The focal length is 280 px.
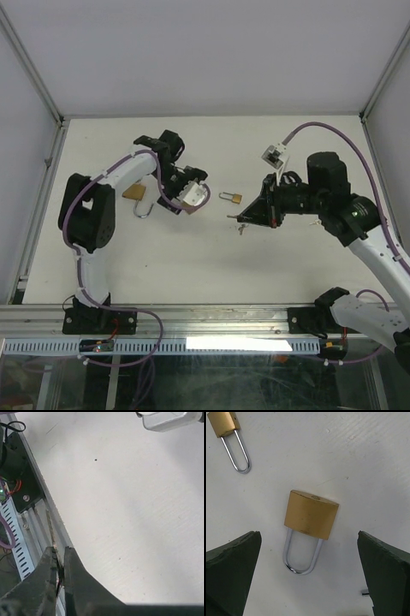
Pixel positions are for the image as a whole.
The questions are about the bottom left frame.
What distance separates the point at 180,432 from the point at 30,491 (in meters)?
0.291

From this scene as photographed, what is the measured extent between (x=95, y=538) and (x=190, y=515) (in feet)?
0.485

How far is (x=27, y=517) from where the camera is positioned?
54.8 cm

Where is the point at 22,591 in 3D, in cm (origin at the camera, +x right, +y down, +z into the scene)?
(-2.5, 2.4, 8.4)

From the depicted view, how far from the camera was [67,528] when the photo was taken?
1.620 ft

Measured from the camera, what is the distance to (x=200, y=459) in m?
0.420

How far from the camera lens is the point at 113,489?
0.471 metres

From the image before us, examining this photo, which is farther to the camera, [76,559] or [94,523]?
[94,523]

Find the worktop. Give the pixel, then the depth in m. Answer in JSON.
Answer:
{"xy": [156, 525], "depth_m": 0.423}

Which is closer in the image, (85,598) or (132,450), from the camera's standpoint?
(85,598)

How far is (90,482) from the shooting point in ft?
1.629

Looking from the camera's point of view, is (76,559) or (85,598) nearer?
(85,598)

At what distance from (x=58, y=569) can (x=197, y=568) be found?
31.2 centimetres

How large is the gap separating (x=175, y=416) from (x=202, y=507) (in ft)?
0.658

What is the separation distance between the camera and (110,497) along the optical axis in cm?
47.0

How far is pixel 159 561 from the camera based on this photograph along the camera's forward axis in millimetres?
406

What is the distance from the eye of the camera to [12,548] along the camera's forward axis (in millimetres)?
545

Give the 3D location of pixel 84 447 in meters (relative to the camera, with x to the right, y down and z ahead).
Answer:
(-0.034, -0.124, 0.524)
